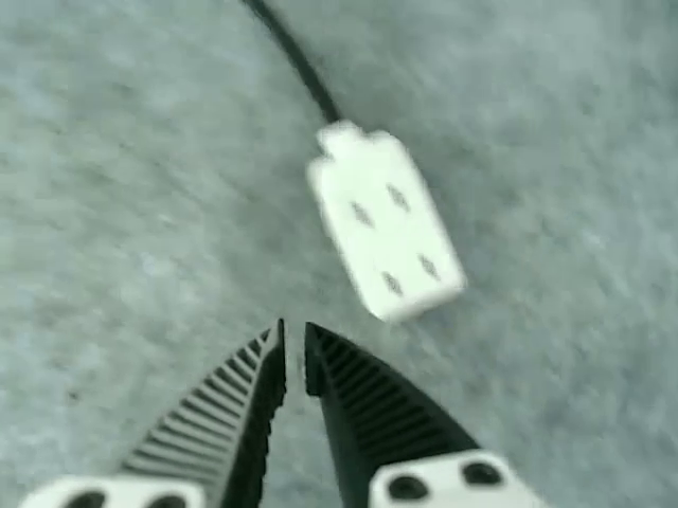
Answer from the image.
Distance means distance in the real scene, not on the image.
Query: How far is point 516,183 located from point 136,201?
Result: 12.5 centimetres.
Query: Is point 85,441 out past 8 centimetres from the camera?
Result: Yep.
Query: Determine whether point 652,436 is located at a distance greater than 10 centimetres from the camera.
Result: Yep.
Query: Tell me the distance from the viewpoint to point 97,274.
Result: 15.5 centimetres.
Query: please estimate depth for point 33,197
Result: 15.2 centimetres.
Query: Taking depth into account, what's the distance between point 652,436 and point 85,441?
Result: 19.4 centimetres.
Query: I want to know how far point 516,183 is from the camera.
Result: 16.1 centimetres.
